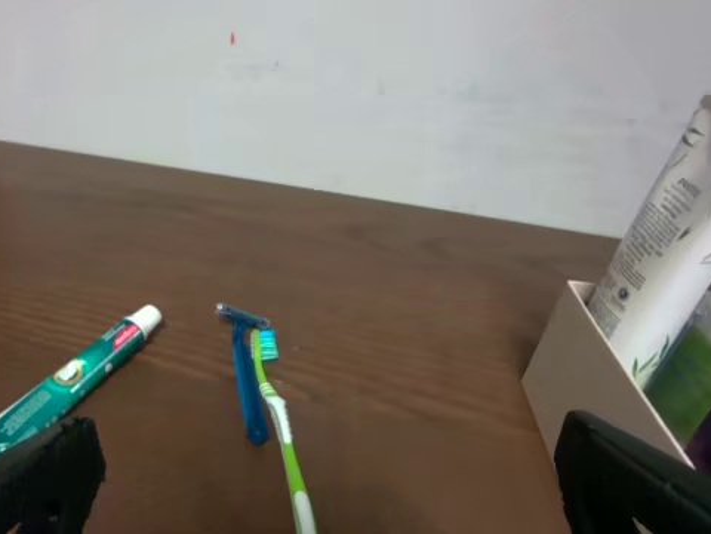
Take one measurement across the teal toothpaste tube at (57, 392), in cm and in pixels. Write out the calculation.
True span ≈ 2.4 cm
Opposite edges: (47, 378), (70, 409)
Span in pixels = √((70 − 47)² + (409 − 378)²) = 39 px
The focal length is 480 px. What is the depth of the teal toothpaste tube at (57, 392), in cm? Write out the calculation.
Distance from the camera = focal length × true span / span in pixels = 480 × 2.4 / 39 = 29.5 cm
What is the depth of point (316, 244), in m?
0.507
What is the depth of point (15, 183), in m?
0.554
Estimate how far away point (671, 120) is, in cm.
51.5
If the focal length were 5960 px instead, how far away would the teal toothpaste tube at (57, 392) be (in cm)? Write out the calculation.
Distance from the camera = focal length × true span / span in pixels = 5960 × 2.4 / 39 = 366.8 cm
